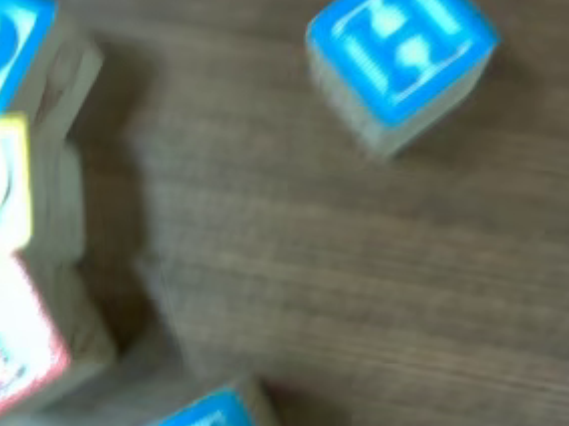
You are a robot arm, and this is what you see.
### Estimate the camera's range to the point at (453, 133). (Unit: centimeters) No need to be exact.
Close to 17 centimeters.

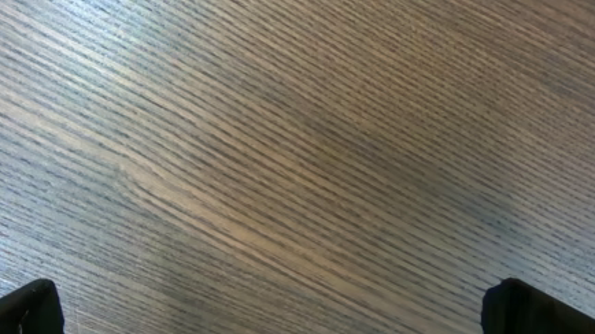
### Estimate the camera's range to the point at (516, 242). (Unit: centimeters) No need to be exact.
Close to 16 centimeters.

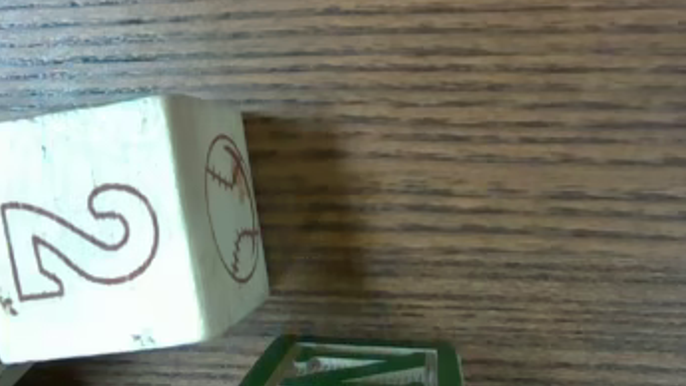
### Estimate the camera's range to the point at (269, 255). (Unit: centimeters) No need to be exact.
Close to 11 centimeters.

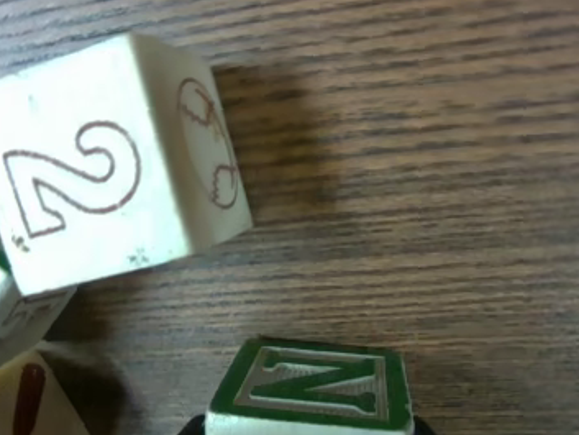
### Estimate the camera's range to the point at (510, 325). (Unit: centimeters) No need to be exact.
Close to 9 centimeters.

